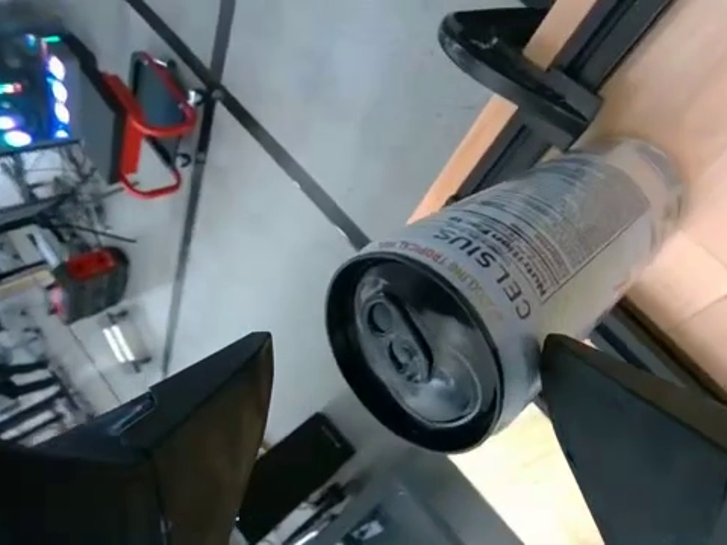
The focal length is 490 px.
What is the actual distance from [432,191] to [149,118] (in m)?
1.843

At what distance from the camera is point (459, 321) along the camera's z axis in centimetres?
10.7

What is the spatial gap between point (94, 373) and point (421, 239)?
449.1 cm

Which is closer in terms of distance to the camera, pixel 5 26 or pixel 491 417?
pixel 491 417

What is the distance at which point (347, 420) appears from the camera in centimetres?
191.5

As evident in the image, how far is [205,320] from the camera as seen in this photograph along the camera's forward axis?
7.984 ft

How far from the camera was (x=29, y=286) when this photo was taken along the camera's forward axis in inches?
125.19

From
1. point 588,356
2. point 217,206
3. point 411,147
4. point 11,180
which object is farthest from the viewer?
point 11,180

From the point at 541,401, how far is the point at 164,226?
2.345 m

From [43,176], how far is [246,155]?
180.7cm

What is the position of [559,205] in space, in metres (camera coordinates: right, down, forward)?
(0.057, -0.020, 0.143)

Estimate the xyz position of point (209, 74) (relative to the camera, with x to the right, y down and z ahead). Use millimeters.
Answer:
(-533, -685, 1700)

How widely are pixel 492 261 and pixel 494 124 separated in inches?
5.97

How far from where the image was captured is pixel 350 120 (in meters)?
1.359

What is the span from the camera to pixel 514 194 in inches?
5.67

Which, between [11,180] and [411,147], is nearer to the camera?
[411,147]

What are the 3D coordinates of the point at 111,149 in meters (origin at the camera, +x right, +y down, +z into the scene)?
(-0.877, -0.429, 1.702)

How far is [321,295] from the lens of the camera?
173.7cm

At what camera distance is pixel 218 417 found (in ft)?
0.228

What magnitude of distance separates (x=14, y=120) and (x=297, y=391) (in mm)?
1750

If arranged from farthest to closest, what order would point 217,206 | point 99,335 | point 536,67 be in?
point 99,335, point 217,206, point 536,67

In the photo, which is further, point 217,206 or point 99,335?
point 99,335

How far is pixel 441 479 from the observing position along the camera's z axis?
5.452 ft
